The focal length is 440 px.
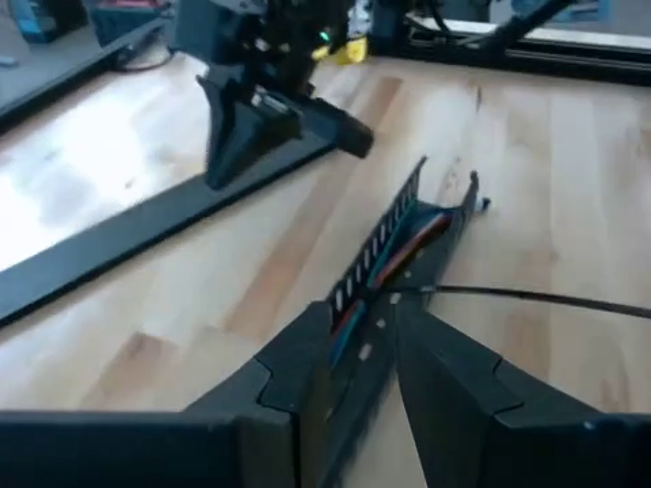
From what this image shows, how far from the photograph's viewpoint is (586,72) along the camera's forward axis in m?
0.57

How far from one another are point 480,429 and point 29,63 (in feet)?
13.23

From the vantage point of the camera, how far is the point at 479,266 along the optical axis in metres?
0.34

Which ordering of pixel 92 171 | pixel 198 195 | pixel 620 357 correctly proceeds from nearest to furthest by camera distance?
pixel 620 357 < pixel 198 195 < pixel 92 171

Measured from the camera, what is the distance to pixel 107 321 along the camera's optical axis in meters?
0.31

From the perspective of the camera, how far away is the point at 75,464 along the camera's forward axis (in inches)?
1.39

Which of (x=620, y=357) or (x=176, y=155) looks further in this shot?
(x=176, y=155)

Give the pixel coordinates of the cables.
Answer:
[387, 258]

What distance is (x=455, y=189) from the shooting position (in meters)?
0.41

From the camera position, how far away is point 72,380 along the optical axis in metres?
0.28

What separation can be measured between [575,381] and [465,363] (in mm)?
246

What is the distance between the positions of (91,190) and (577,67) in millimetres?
600

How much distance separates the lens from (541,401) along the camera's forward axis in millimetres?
60

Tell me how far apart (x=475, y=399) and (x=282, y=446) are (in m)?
0.03

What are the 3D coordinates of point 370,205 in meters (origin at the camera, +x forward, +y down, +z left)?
(0.399, -0.035, -0.041)

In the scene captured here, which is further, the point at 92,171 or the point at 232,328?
the point at 92,171

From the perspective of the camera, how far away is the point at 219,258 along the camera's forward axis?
35.3 centimetres

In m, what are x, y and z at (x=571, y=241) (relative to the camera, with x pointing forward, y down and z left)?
(0.359, -0.002, -0.200)
